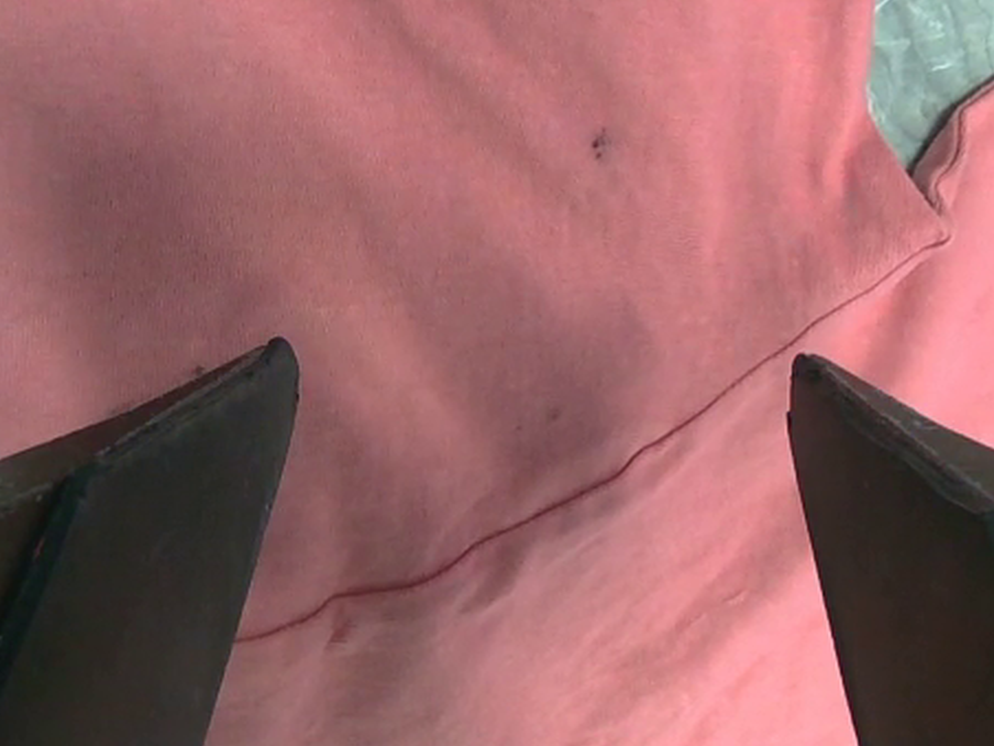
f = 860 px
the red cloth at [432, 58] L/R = left
